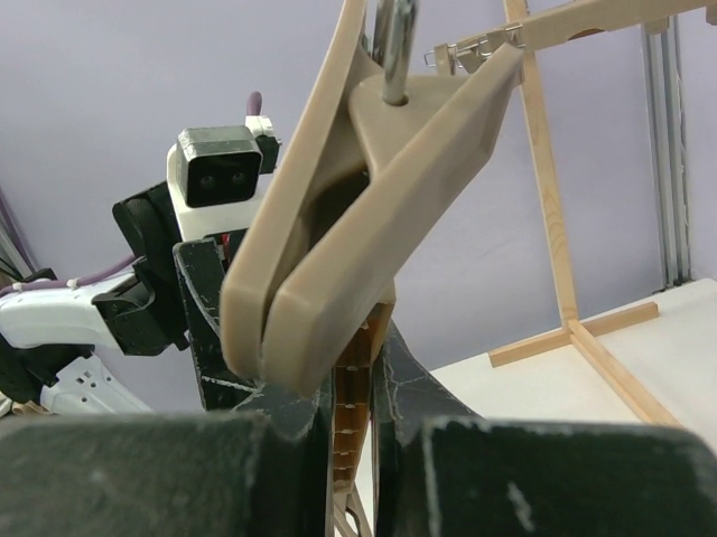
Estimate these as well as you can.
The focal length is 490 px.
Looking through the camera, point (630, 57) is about 28.6 inches away.
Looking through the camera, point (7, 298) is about 19.1 inches away.
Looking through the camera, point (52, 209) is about 29.0 inches away.
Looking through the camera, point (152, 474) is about 1.2 inches away.
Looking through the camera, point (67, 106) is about 27.0 inches away.
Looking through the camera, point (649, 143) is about 30.6 inches away.
